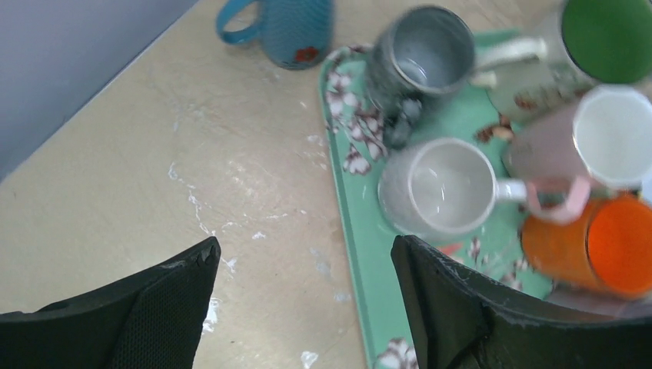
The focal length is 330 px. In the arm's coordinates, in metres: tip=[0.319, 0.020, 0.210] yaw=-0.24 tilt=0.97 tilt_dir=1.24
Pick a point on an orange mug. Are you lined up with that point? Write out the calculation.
Orange mug: at (600, 260)
Spot straight below the gripper: (295, 237)
Offset right in the image: about 0.307 m
Offset up in the image: about -0.023 m
Image right, in the arm's axes = (cos(yaw), sin(yaw)) = (cos(-0.24), sin(-0.24)) = (0.971, -0.238)
Image up, in the arm's axes = (-sin(yaw), cos(yaw)) = (0.238, 0.971)
Move = offset right * image right + offset up * image up = 0.307 * (0.971, -0.238) + (-0.023) * (0.238, 0.971) = (0.293, -0.095) m
Target = tip + move = (0.319, 0.020) + (0.293, -0.095) = (0.612, -0.075) m
Distance to move = sqrt(0.293^2 + (-0.095)^2) = 0.308 m
Lined up (within 0.02 m)? 0.308 >= 0.02, so no
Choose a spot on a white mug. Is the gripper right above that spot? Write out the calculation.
White mug: at (442, 190)
Spot straight below the gripper: (295, 237)
Offset right in the image: about 0.139 m
Offset up in the image: about 0.046 m
Image right, in the arm's axes = (cos(yaw), sin(yaw)) = (cos(-0.24), sin(-0.24)) = (0.971, -0.238)
Image up, in the arm's axes = (-sin(yaw), cos(yaw)) = (0.238, 0.971)
Move = offset right * image right + offset up * image up = 0.139 * (0.971, -0.238) + 0.046 * (0.238, 0.971) = (0.146, 0.012) m
Target = tip + move = (0.319, 0.020) + (0.146, 0.012) = (0.465, 0.032) m
Distance to move = sqrt(0.146^2 + 0.012^2) = 0.146 m
Lined up (within 0.02 m)? 0.146 >= 0.02, so no
